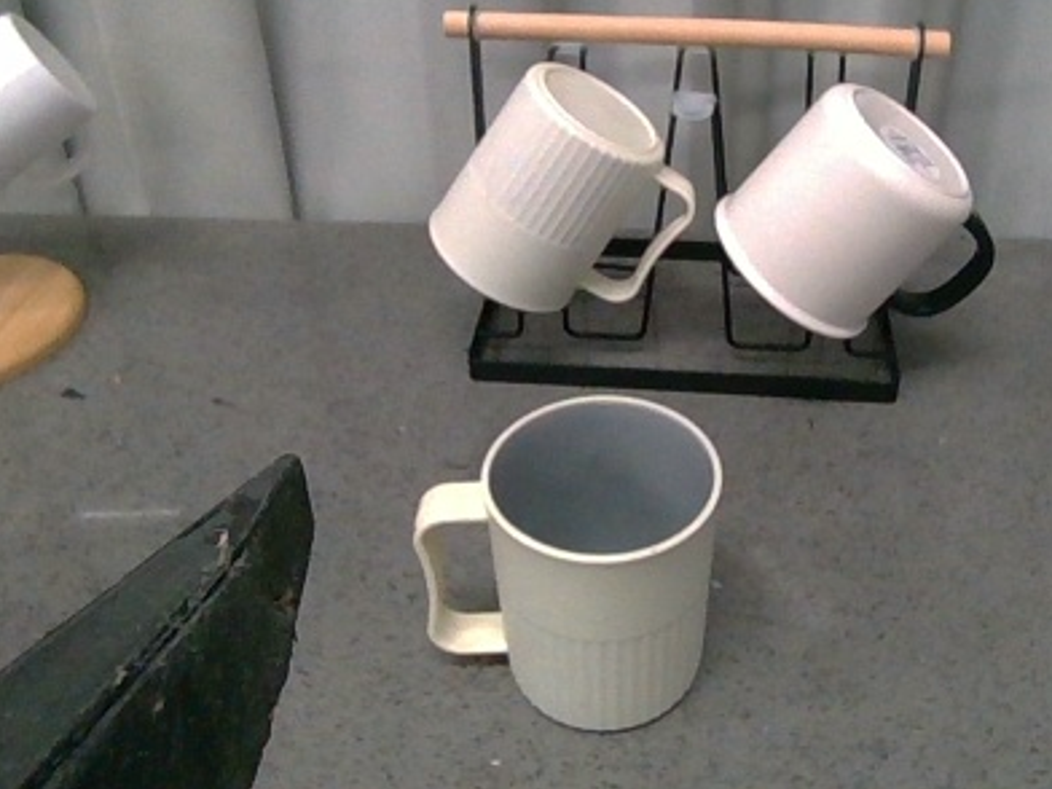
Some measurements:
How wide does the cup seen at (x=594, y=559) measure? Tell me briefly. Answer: To fit around the cup seen at (x=594, y=559), the fingers should spread 10.4 centimeters.
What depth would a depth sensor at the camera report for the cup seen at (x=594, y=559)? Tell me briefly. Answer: From the lens, the cup seen at (x=594, y=559) is about 34.0 centimeters away.
